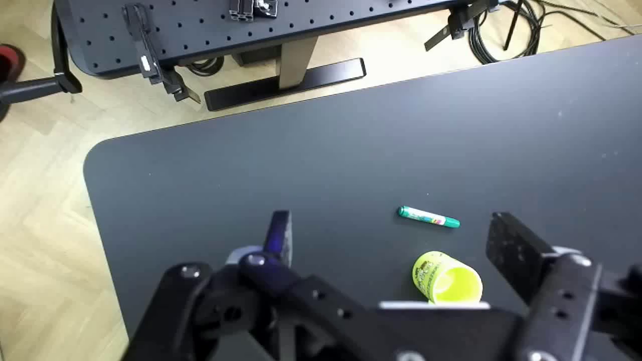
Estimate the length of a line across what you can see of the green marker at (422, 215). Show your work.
Actual size ~ 12.3 cm
Edge pixels: (397, 209), (459, 225)
Size in the image = sqrt((459 - 397)**2 + (225 - 209)**2) = 64 px
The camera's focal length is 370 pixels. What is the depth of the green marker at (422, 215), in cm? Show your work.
Distance from the camera = focal length * actual size / size in the image = 370 * 12.3 / 64 = 71.1 cm
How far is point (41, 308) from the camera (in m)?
1.32
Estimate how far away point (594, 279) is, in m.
0.11
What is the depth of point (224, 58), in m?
1.37
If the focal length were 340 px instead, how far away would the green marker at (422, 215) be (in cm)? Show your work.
Distance from the camera = focal length * actual size / size in the image = 340 * 12.3 / 64 = 65.3 cm
